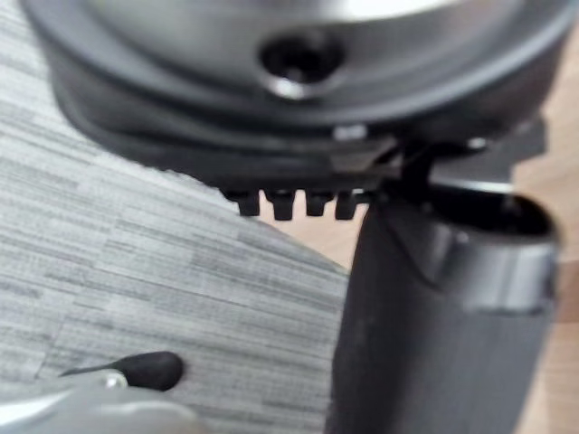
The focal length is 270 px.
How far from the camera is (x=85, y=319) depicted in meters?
0.449

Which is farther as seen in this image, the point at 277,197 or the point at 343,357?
the point at 277,197

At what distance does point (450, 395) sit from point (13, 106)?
0.752 m

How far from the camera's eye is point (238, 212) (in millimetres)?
590

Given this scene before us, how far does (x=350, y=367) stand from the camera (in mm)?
70

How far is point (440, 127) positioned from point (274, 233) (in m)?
0.569

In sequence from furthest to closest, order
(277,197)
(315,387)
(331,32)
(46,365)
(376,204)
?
(315,387) → (46,365) → (277,197) → (376,204) → (331,32)

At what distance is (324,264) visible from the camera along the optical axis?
63.9cm

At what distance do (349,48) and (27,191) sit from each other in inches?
25.09

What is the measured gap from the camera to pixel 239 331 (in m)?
0.534

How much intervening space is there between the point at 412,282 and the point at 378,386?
0.088 feet

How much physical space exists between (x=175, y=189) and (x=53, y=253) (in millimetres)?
224

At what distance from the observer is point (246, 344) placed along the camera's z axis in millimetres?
533

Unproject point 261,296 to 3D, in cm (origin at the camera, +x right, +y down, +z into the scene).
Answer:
(-8.6, 13.1, 56.6)

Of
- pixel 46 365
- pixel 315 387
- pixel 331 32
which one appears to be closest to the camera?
pixel 331 32

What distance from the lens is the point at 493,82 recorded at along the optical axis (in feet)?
0.143

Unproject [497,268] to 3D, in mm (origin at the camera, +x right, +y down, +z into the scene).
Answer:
(34, 6, 48)

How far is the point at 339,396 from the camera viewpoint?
76 mm

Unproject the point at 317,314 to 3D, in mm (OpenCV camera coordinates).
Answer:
(33, 179, 602)

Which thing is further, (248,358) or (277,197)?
(248,358)

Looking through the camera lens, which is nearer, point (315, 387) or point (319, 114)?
point (319, 114)

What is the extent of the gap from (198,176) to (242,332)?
1.706 feet

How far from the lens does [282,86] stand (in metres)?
0.045
